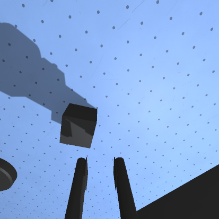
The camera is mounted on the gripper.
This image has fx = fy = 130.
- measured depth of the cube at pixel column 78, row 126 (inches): 6.3
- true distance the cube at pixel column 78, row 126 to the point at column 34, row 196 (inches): 10.7
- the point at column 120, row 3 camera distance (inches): 6.1
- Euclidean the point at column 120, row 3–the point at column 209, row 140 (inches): 10.1
